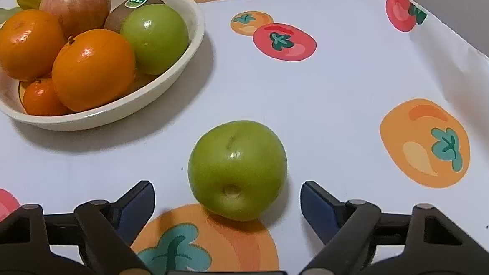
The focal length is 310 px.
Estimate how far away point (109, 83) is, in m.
0.18
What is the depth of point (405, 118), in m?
0.22
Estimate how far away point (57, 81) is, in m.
0.18
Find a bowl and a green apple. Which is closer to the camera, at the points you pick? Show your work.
Bowl: at (95, 119), depth ≈ 18.8 cm
Green apple: at (237, 168), depth ≈ 14.6 cm
Comparison: 14.6 < 18.8
Closer to the camera: green apple
